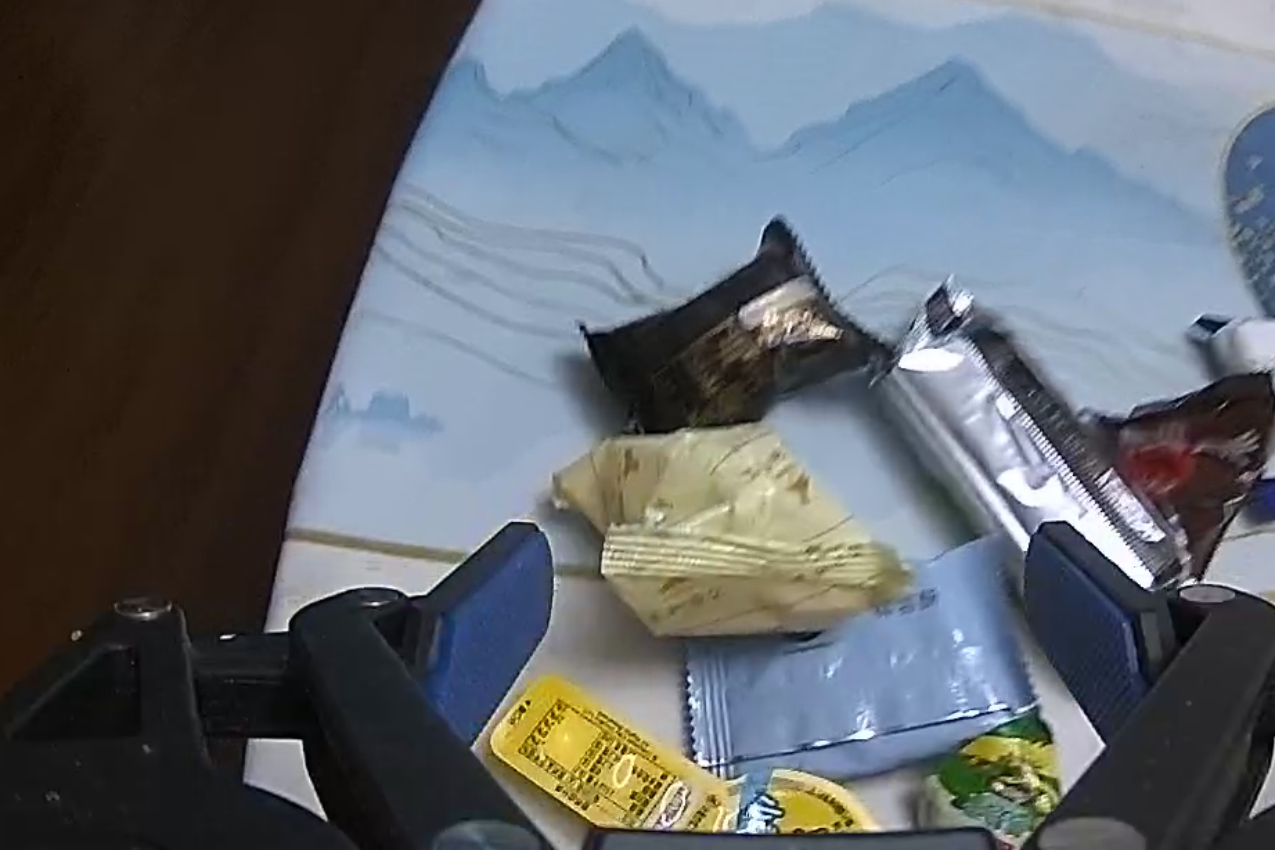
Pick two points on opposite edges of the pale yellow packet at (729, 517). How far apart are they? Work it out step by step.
Real size ~ 4.8 cm
Opposite edges: (720, 429), (742, 635)
Apparent size = sqrt((742 - 720)**2 + (635 - 429)**2) = 207 px
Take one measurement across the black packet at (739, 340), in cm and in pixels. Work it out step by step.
Real size ~ 6.7 cm
Opposite edges: (620, 409), (827, 291)
Apparent size = sqrt((827 - 620)**2 + (409 - 291)**2) = 238 px
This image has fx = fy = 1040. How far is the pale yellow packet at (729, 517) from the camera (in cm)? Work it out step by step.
Distance from the camera = focal length * real size / apparent size = 1040 * 4.8 / 207 = 24.1 cm
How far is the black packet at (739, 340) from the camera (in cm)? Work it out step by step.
Distance from the camera = focal length * real size / apparent size = 1040 * 6.7 / 238 = 29.3 cm
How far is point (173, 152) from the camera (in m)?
1.278
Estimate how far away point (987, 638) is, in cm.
24.9
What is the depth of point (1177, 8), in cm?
49.7
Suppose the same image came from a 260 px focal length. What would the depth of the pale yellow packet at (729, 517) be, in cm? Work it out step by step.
Distance from the camera = focal length * real size / apparent size = 260 * 4.8 / 207 = 6.0 cm
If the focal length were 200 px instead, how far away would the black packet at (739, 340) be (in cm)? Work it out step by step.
Distance from the camera = focal length * real size / apparent size = 200 * 6.7 / 238 = 5.6 cm
